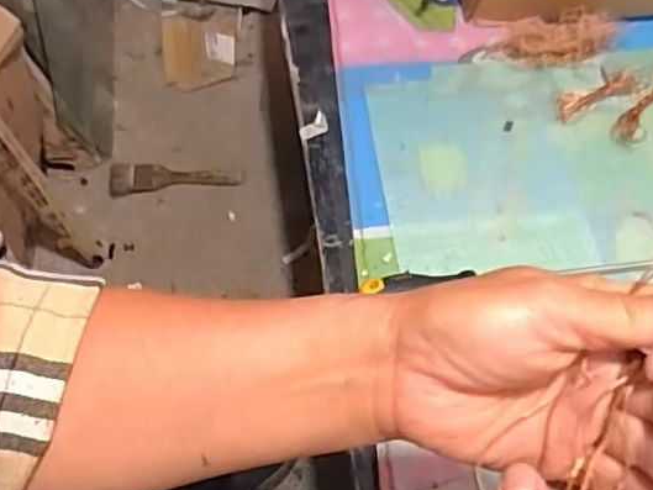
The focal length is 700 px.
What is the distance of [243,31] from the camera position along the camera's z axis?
121.2cm

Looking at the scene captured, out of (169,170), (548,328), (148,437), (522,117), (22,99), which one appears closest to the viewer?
(548,328)

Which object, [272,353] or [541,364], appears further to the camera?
[272,353]

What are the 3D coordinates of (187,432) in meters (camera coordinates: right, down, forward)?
(-0.055, 0.074, 0.278)

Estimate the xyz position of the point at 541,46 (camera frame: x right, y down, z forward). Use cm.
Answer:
(22.0, -20.3, 71.2)

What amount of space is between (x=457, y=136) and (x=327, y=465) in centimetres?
38.9

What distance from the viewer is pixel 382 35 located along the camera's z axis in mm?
762

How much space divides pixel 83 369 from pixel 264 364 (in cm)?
7.2

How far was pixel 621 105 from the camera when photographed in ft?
2.270

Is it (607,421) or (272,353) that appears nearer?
(607,421)

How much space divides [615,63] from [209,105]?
2.056 feet

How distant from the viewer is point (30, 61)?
88.1 cm

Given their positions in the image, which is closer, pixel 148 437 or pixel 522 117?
pixel 148 437

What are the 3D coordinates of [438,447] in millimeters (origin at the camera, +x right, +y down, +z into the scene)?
(43, 78, 266)

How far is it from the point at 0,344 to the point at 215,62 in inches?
36.55

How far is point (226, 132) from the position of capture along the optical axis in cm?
108.6

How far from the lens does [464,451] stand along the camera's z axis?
0.265 metres

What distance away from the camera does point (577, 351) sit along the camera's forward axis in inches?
9.87

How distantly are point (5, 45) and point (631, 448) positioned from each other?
2.382ft

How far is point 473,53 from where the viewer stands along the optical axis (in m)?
0.734

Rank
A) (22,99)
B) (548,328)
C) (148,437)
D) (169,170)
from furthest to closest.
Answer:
(169,170) > (22,99) > (148,437) > (548,328)

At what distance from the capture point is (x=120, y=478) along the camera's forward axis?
286 millimetres

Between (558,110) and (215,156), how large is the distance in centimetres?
52.8
